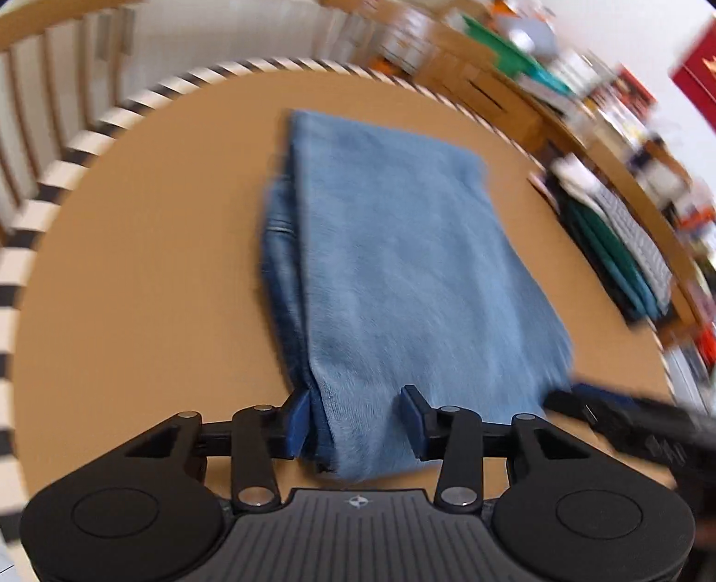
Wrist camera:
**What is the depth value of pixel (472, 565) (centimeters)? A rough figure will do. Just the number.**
4

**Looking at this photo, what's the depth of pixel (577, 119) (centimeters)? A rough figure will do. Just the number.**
73

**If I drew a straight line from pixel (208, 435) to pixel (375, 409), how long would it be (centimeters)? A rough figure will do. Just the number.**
7

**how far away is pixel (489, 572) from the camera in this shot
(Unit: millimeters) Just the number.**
36

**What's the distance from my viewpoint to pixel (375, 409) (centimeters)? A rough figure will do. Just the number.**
13

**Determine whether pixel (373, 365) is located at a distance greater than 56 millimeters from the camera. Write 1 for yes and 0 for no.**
1

